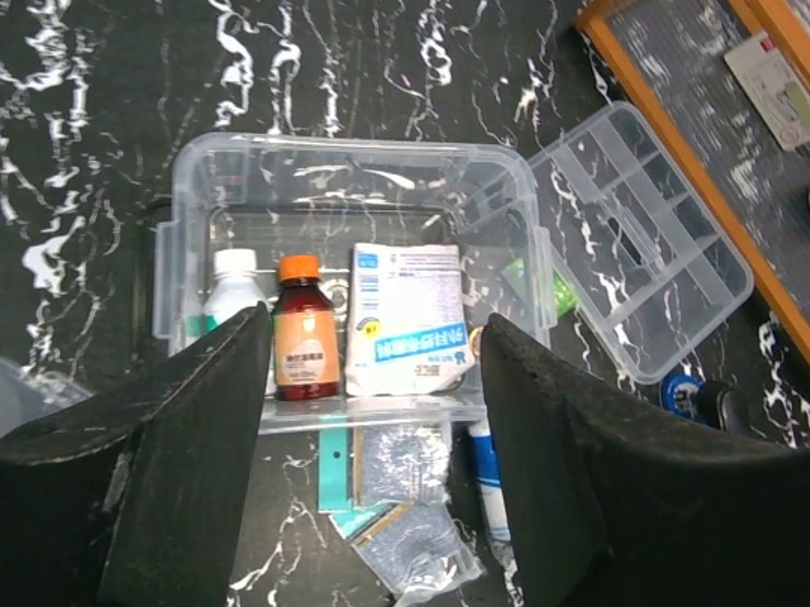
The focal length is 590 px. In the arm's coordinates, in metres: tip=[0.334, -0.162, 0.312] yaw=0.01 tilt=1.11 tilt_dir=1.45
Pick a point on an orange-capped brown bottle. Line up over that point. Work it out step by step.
Orange-capped brown bottle: at (305, 329)
Spot straight below the gripper: (285, 360)
Error right in the picture ≈ 0.012 m
Error up in the picture ≈ 0.020 m
Picture right, in the arm's axes = (cos(yaw), sin(yaw)) = (cos(0.01), sin(0.01)) = (1.000, 0.010)
Picture up, in the arm's axes = (-sin(yaw), cos(yaw)) = (-0.010, 1.000)
Move = error right · picture right + error up · picture up = 0.012 · (1.000, 0.010) + 0.020 · (-0.010, 1.000) = (0.012, 0.020) m
Goal = tip + move = (0.334, -0.162) + (0.012, 0.020) = (0.346, -0.142) m
Length of the move = √(0.012² + 0.020²) = 0.023 m
Lined up already (within 0.02 m)? 0.023 ≥ 0.02, so no
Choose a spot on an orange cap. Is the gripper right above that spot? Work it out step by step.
Orange cap: at (295, 268)
Spot straight below the gripper: (285, 360)
Error right in the picture ≈ 0.005 m
Error up in the picture ≈ 0.063 m
Picture right, in the arm's axes = (cos(yaw), sin(yaw)) = (cos(0.01), sin(0.01)) = (1.000, 0.010)
Picture up, in the arm's axes = (-sin(yaw), cos(yaw)) = (-0.010, 1.000)
Move = error right · picture right + error up · picture up = 0.005 · (1.000, 0.010) + 0.063 · (-0.010, 1.000) = (0.004, 0.063) m
Goal = tip + move = (0.334, -0.162) + (0.004, 0.063) = (0.338, -0.099) m
Length of the move = √(0.004² + 0.063²) = 0.063 m
Lined up (within 0.02 m)? 0.063 ≥ 0.02, so no
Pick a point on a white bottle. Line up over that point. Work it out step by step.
White bottle: at (238, 292)
Spot straight below the gripper: (285, 360)
Error right in the picture ≈ -0.034 m
Error up in the picture ≈ 0.044 m
Picture right, in the arm's axes = (cos(yaw), sin(yaw)) = (cos(0.01), sin(0.01)) = (1.000, 0.010)
Picture up, in the arm's axes = (-sin(yaw), cos(yaw)) = (-0.010, 1.000)
Move = error right · picture right + error up · picture up = -0.034 · (1.000, 0.010) + 0.044 · (-0.010, 1.000) = (-0.034, 0.044) m
Goal = tip + move = (0.334, -0.162) + (-0.034, 0.044) = (0.300, -0.118) m
Length of the move = √((-0.034)² + 0.044²) = 0.056 m
Lined up already (within 0.02 m)? 0.056 ≥ 0.02, so no
